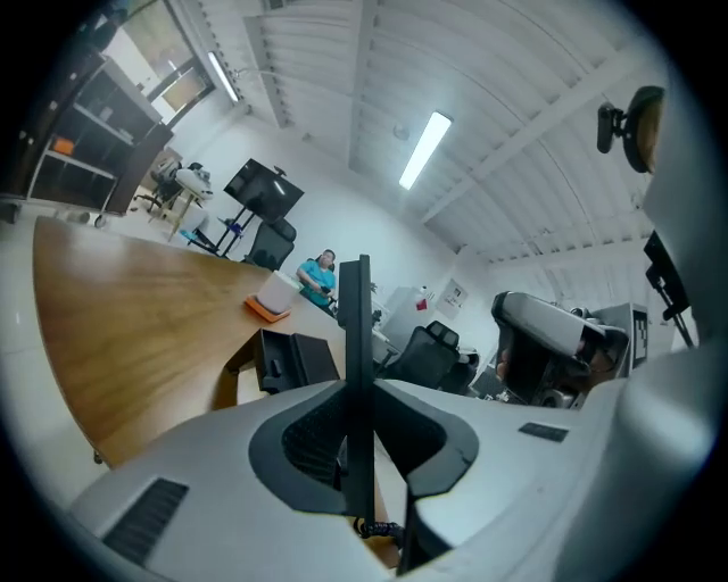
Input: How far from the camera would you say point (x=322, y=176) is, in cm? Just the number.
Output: 281
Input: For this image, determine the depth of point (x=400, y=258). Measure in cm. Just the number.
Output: 296
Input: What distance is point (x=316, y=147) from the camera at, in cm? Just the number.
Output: 276
